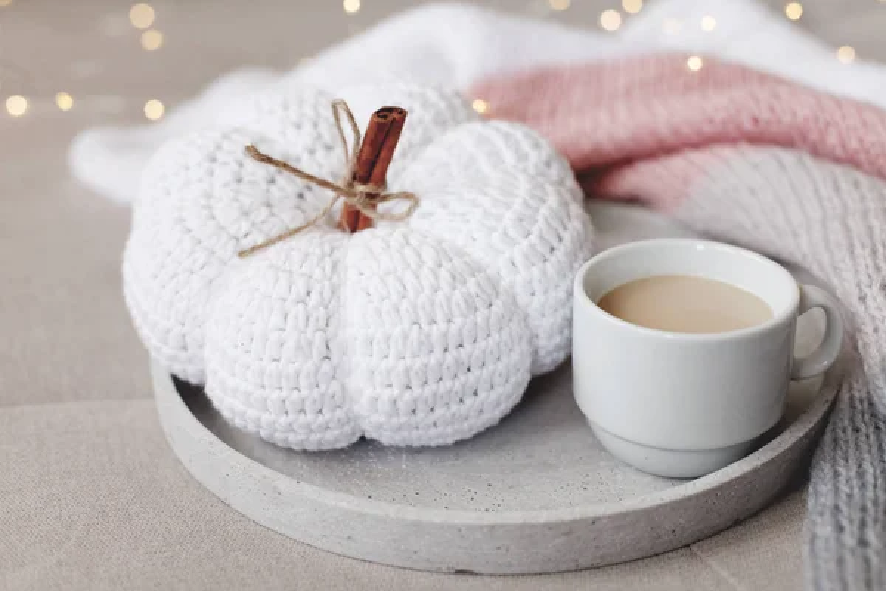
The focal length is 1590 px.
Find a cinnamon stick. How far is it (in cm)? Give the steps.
Location: (374, 160)
Endpoints: (349, 231), (393, 107)
Size in the image = sqrt((393 - 349)^2 + (231 - 107)^2) = 132 px
Real size: about 5.0 cm
Distance = focal length * real size / size in the image = 1590 * 5.0 / 132 = 60.2 cm
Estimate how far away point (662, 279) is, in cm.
60.4
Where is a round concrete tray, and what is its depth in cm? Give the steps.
Location: (489, 480)
Endpoints: (205, 486), (802, 469)
Size in the image = sqrt((802 - 205)^2 + (486 - 469)^2) = 597 px
Real size: about 21.5 cm
Distance = focal length * real size / size in the image = 1590 * 21.5 / 597 = 57.3 cm
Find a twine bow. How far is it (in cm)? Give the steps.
Location: (340, 188)
Endpoints: (238, 253), (417, 195)
Size in the image = sqrt((417 - 238)^2 + (253 - 195)^2) = 188 px
Real size: about 7.2 cm
Distance = focal length * real size / size in the image = 1590 * 7.2 / 188 = 60.9 cm
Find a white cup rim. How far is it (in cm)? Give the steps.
Location: (688, 336)
Endpoints: (576, 277), (798, 303)
Size in the image = sqrt((798 - 576)^2 + (303 - 277)^2) = 224 px
Real size: about 7.8 cm
Distance = focal length * real size / size in the image = 1590 * 7.8 / 224 = 55.4 cm
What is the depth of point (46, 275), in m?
0.776
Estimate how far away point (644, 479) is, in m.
0.581
